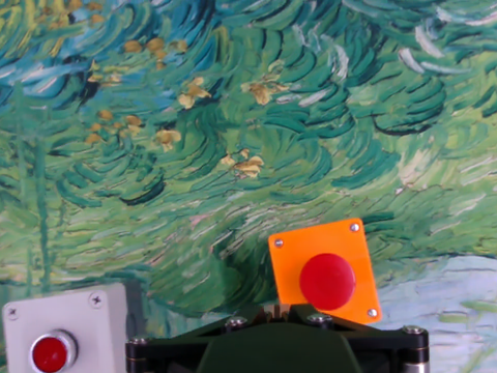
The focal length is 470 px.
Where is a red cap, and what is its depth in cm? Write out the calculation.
Location: (328, 283)
Edge pixels: (307, 261), (347, 301)
Size in pixels = √((347 - 307)² + (301 - 261)²) = 57 px
Actual size ≈ 3.8 cm
Depth = focal length · actual size / size in pixels = 470 · 3.8 / 57 = 31.3 cm
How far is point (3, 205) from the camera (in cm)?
41.9
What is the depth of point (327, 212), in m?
0.416
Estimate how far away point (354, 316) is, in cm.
34.6
